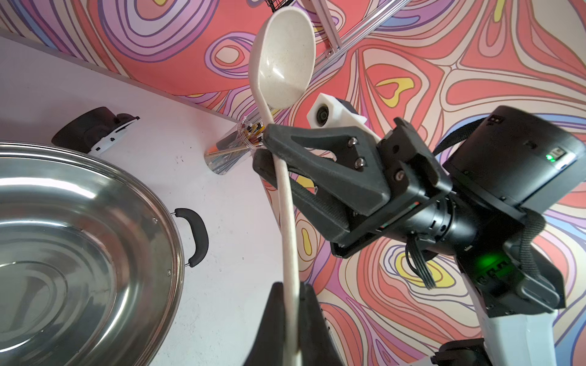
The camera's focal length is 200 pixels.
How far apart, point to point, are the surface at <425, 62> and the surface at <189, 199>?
roughly 74.7 cm
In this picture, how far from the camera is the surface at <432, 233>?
roughly 16.4 cm
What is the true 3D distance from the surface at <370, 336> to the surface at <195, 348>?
roughly 55.8 cm
